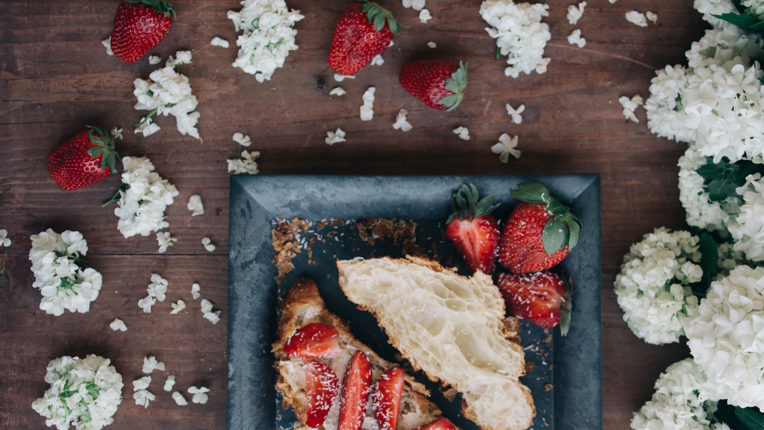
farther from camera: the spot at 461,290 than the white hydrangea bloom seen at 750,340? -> yes
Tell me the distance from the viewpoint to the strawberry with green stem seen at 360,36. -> 0.36 metres
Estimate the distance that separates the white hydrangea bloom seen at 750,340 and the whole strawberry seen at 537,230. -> 0.12 metres
